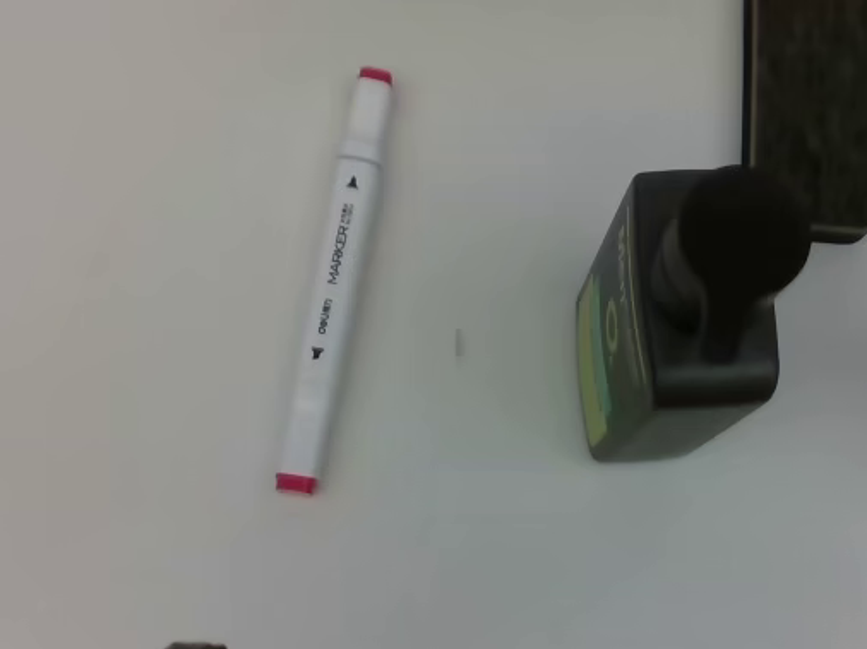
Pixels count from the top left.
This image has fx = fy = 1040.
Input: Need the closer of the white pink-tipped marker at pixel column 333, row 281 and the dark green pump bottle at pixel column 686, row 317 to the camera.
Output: The dark green pump bottle
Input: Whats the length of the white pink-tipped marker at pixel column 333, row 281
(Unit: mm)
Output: 150 mm
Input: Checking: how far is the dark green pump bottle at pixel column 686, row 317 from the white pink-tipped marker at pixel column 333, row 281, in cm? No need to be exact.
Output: 15 cm
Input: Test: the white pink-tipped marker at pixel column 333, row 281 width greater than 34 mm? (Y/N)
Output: N
